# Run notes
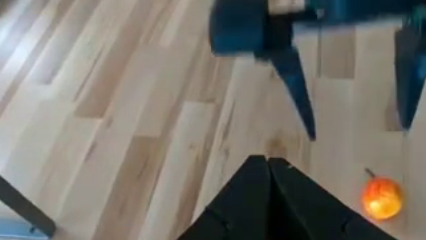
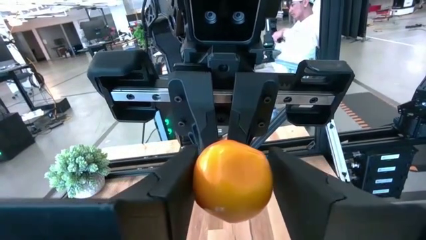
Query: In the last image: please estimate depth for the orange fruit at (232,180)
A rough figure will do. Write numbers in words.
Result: eight centimetres
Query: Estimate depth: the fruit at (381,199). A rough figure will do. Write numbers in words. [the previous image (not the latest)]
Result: thirty-four centimetres
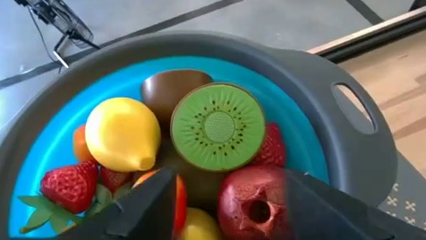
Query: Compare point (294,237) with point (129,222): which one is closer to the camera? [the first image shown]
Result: point (294,237)
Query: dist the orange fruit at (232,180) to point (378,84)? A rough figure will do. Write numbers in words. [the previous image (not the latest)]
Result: four hundred six centimetres
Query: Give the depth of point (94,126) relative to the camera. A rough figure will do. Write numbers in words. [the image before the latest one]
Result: three hundred forty-five centimetres
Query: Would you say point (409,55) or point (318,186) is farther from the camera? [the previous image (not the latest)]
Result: point (409,55)
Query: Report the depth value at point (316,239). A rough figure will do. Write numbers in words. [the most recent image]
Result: eight centimetres
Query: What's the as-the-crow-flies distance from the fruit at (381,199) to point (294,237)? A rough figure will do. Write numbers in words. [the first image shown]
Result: twenty-nine centimetres
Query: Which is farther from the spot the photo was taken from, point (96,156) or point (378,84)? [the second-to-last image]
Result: point (378,84)
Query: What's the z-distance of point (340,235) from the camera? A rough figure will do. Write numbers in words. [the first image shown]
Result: seven centimetres
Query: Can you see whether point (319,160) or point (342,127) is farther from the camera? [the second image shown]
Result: point (342,127)
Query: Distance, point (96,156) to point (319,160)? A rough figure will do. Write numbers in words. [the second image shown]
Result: sixty-one centimetres
